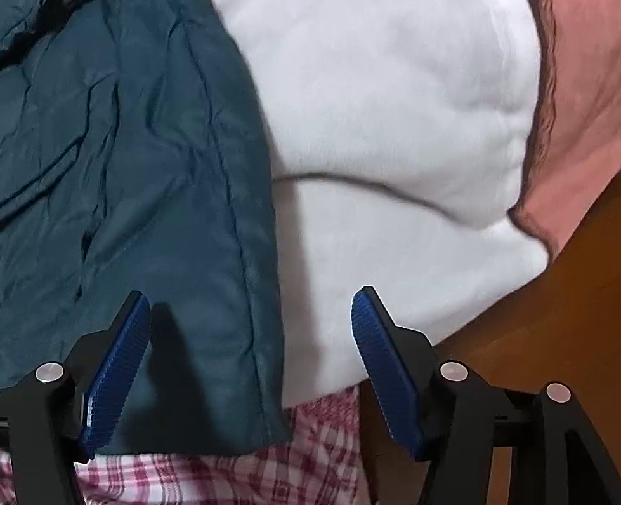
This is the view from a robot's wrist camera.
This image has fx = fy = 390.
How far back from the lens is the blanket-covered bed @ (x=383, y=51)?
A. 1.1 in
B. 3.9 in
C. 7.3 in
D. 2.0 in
C
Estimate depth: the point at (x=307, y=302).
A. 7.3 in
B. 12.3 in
A
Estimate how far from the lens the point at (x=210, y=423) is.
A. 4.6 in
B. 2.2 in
A
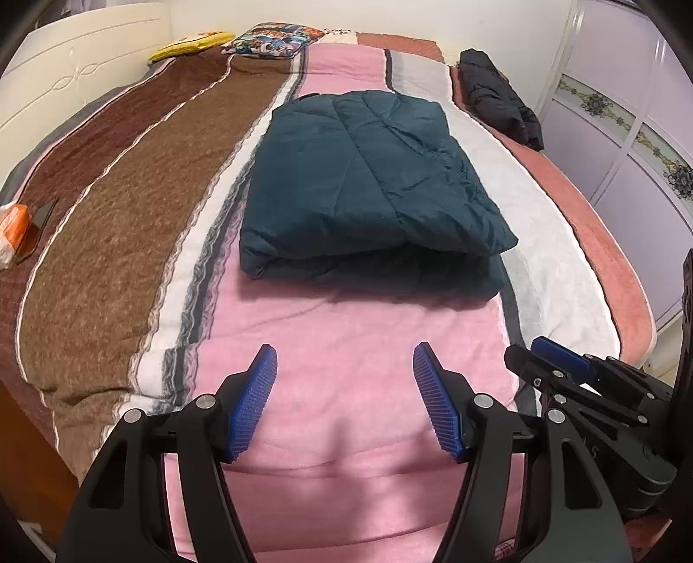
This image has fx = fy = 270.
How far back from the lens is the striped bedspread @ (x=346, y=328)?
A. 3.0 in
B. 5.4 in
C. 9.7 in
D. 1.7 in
C
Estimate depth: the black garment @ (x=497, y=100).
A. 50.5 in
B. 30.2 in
B
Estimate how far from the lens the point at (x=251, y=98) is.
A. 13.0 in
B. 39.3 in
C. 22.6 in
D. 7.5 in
C
